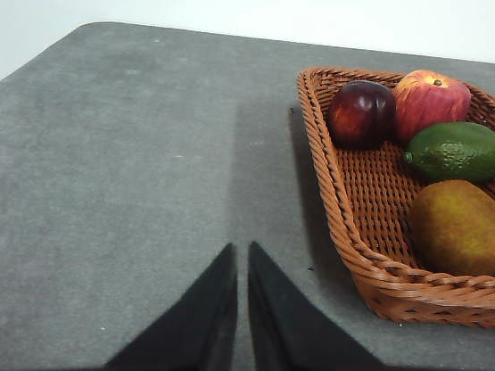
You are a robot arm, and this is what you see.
Is the dark purple round fruit located at column 362, row 108's width bigger than 7.5 centimeters? Answer: no
